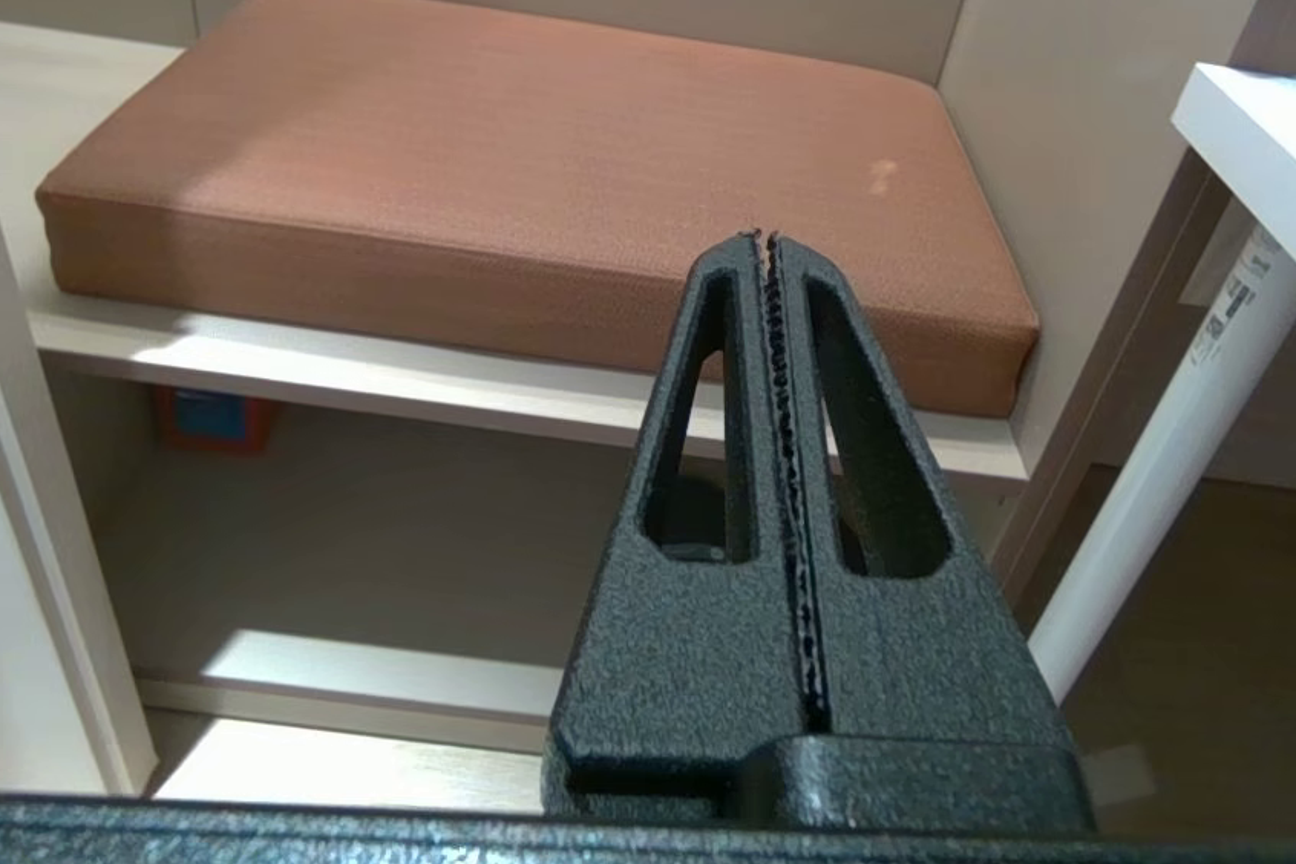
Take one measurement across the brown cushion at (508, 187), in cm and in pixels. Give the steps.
Actual span ≈ 66.9 cm
Edges: (102, 122), (1017, 269)
Span in the image = √((1017 - 102)² + (269 - 122)²) = 927 px
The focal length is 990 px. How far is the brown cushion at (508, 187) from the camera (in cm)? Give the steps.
Depth = focal length · actual span / span in the image = 990 · 66.9 / 927 = 71.4 cm
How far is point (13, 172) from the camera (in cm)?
78.9
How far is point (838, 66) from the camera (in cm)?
100.5
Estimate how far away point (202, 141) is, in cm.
69.8
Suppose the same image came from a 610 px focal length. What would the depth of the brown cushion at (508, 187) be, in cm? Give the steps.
Depth = focal length · actual span / span in the image = 610 · 66.9 / 927 = 44.0 cm
